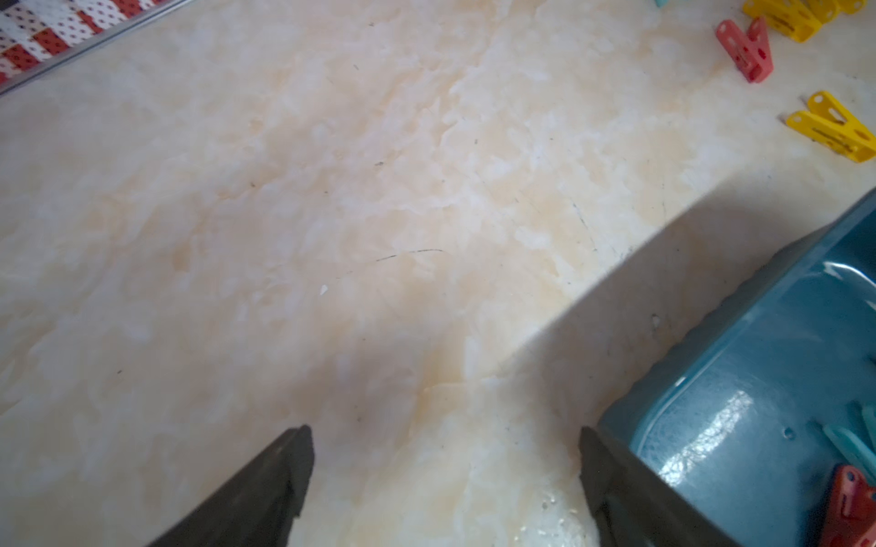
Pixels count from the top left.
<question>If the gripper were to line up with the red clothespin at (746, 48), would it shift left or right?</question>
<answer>right</answer>
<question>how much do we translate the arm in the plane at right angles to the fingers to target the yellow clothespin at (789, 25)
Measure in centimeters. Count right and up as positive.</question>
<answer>(+28.8, +14.2)</answer>
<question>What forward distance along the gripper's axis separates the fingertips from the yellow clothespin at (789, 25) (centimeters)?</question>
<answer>25.0</answer>
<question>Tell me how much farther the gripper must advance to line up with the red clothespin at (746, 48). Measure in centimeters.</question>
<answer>22.8</answer>
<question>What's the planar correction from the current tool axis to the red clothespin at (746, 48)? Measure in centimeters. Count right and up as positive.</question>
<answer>(+24.1, +12.5)</answer>
